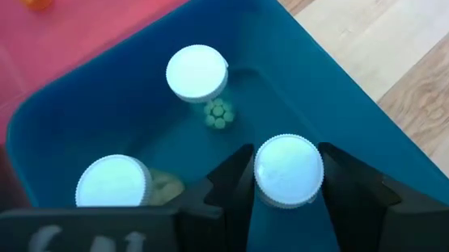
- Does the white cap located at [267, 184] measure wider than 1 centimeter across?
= yes
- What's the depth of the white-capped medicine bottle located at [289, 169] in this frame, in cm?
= 8.9
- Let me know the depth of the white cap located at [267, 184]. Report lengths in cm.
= 8.7
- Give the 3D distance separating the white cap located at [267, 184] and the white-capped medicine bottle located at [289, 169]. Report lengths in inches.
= 0.4
